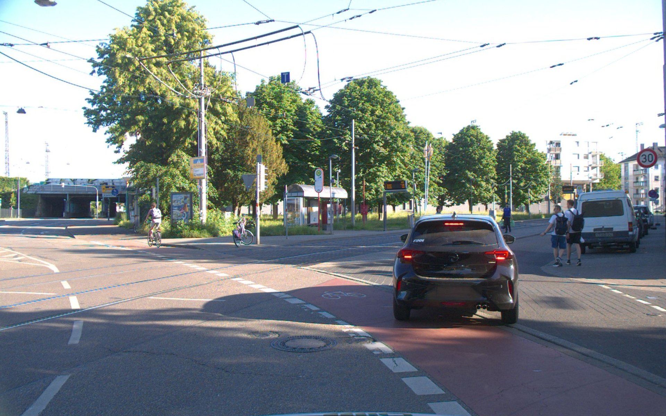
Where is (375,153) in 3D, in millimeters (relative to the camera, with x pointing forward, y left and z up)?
(50834, -3386, 4396)

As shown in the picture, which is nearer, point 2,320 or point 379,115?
point 2,320

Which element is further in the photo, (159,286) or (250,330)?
(159,286)

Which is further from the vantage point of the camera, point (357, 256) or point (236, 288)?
point (357, 256)

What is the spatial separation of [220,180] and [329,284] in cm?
3173

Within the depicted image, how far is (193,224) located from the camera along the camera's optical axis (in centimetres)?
3337

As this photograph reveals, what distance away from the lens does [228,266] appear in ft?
51.5

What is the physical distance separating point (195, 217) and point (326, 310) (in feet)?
87.9

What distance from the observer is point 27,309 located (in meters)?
8.97

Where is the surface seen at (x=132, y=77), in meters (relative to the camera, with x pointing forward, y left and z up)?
(36.94, 13.57, 8.02)

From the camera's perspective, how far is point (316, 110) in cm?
6147

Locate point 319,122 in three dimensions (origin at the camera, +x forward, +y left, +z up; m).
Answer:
(60.54, 1.99, 8.43)

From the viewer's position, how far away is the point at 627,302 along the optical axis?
371 inches

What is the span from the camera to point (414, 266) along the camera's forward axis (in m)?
7.27

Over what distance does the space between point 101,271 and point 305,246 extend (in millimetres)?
10244

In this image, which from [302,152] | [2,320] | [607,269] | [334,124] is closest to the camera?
[2,320]

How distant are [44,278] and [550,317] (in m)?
11.2

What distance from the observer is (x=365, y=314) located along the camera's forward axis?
843 cm

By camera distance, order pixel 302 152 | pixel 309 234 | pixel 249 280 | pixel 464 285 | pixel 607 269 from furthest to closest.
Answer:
pixel 302 152 > pixel 309 234 > pixel 607 269 > pixel 249 280 > pixel 464 285

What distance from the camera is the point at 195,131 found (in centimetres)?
3668

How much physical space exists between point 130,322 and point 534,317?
577 centimetres

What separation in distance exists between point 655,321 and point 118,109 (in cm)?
3569

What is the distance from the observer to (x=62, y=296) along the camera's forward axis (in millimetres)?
10263
